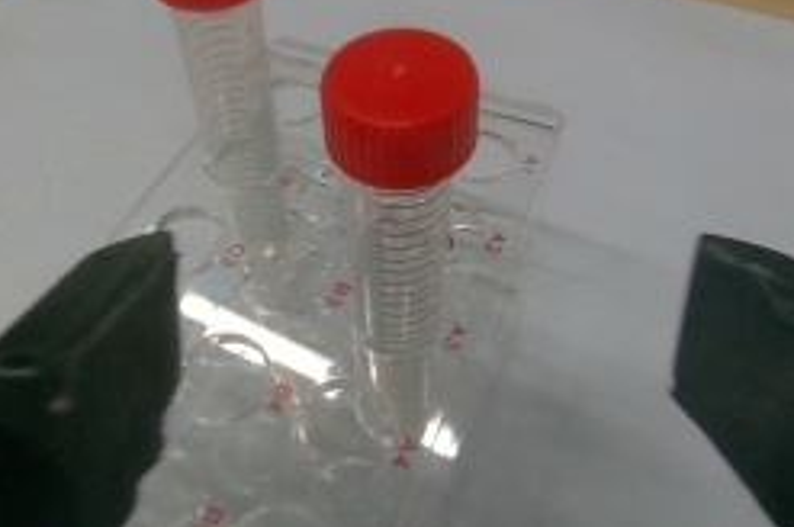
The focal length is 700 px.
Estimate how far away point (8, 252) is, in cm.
23.6
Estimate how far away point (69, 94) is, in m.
0.286
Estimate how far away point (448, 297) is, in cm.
13.6
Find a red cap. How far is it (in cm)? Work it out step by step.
Position in the image: (400, 78)
Edge pixels: (400, 30), (400, 187)
Size in pixels = 187 - 30 = 157 px
Real size ≈ 2.1 cm
Depth = focal length * real size / size in pixels = 700 * 2.1 / 157 = 9.4 cm
